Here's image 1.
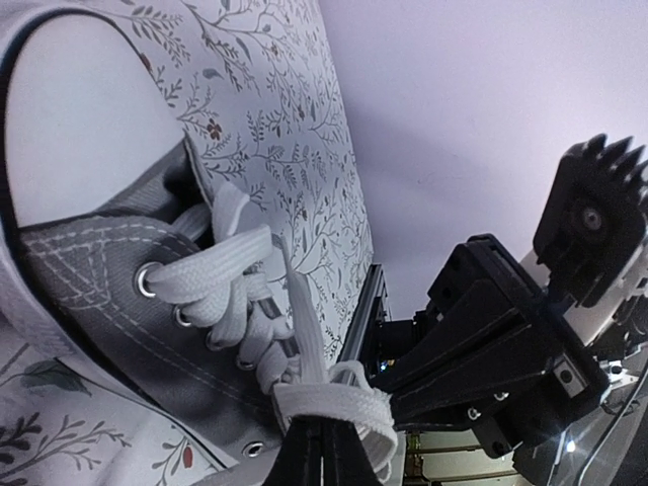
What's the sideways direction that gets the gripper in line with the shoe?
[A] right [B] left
[B]
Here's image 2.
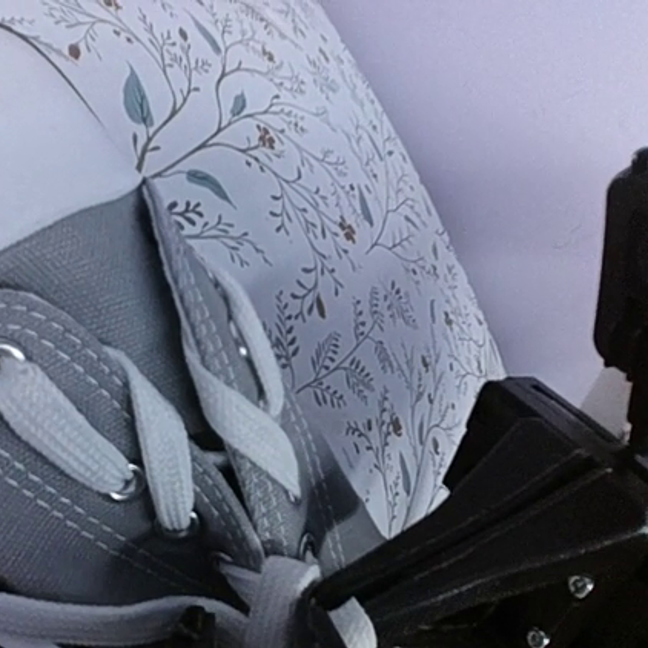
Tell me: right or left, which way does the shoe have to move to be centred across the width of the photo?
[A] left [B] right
[B]
